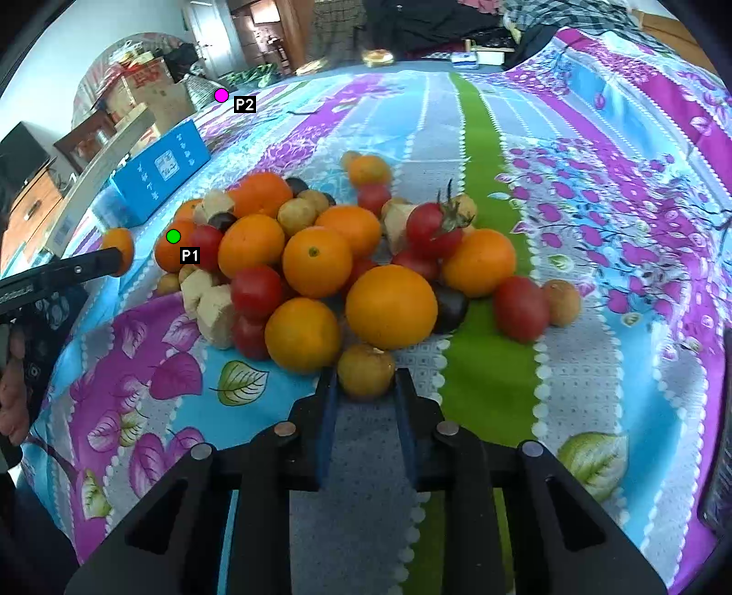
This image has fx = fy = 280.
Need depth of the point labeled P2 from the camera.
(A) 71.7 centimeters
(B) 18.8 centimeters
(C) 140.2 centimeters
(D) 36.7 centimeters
(C) 140.2 centimeters
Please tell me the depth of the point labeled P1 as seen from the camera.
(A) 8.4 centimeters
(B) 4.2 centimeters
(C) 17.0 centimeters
(C) 17.0 centimeters
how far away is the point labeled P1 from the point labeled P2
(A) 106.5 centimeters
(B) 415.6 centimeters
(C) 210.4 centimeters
(C) 210.4 centimeters
